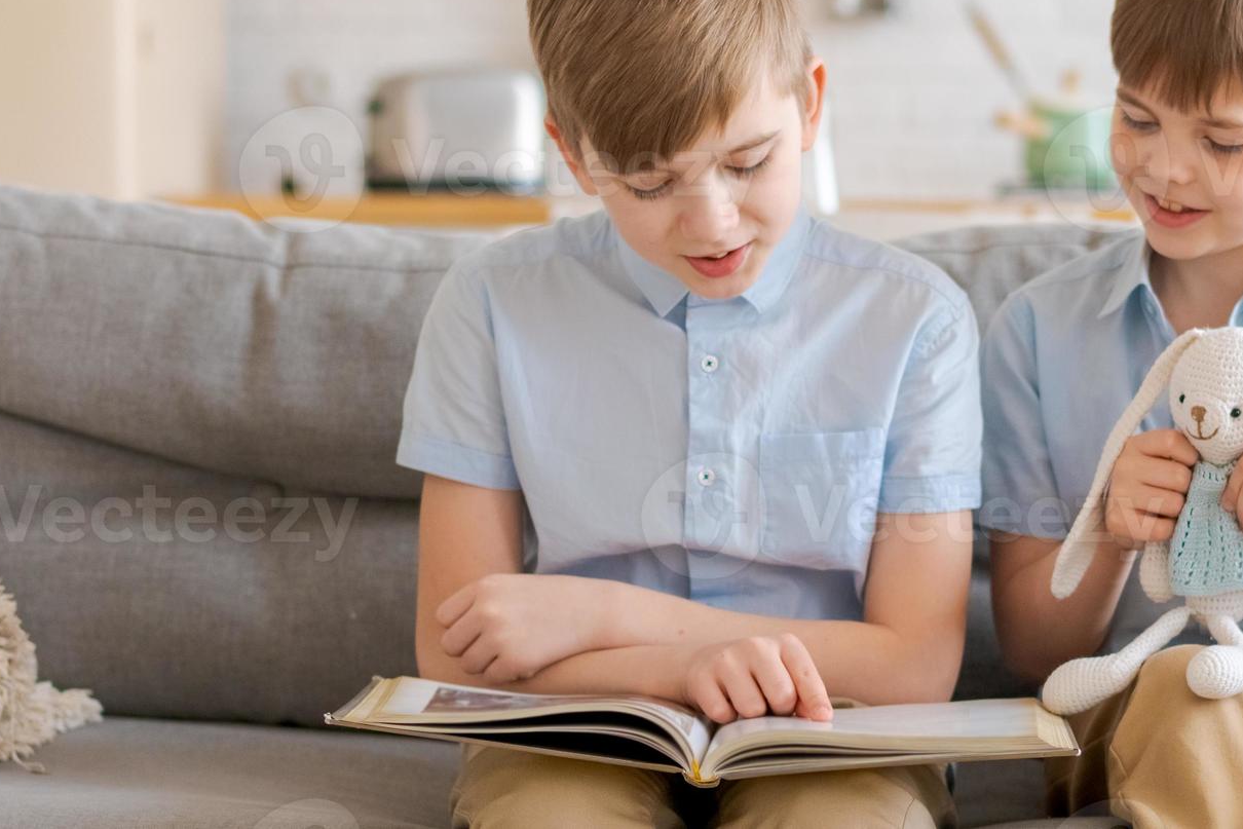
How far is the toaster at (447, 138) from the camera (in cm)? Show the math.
Endpoints: (368, 130), (545, 131)
Real span: about 33.2 cm
Span in pixels = sqrt((545 - 368)^2 + (131 - 130)^2) = 177 px
Focal length: about 2010 px
Distance from the camera = focal length * real span / span in pixels = 2010 * 33.2 / 177 = 377.0 cm
